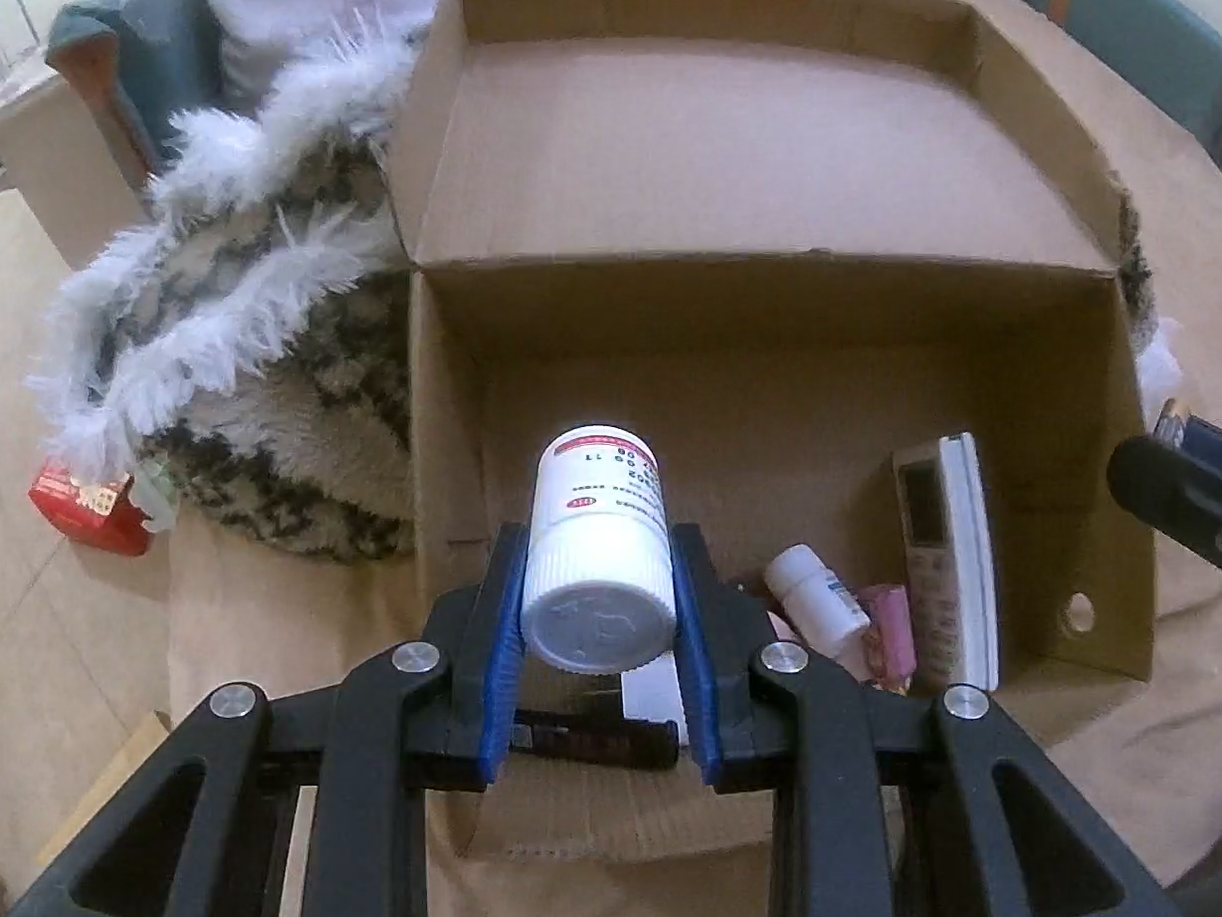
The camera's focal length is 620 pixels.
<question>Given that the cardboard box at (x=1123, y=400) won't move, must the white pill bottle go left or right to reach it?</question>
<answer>Right</answer>
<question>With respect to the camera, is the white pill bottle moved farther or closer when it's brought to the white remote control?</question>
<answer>Farther</answer>
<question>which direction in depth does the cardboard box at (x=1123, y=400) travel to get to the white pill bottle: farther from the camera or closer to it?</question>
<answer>Closer</answer>
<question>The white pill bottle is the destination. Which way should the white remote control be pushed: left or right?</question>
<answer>Left</answer>
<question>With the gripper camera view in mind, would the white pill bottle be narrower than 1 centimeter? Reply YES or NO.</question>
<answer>NO</answer>
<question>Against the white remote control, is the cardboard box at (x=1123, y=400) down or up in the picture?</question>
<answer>Up</answer>
